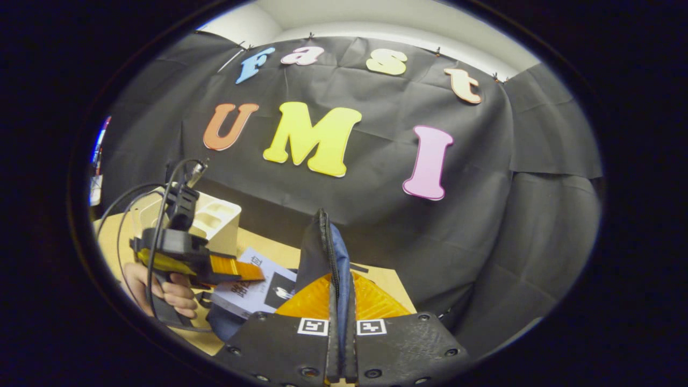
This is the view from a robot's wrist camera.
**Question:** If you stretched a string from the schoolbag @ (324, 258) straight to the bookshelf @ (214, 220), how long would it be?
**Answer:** 42.5 centimeters

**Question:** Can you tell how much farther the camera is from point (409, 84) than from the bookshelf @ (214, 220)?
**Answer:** 12.4 centimeters

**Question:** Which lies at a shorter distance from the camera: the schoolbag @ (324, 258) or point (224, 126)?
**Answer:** The schoolbag @ (324, 258)

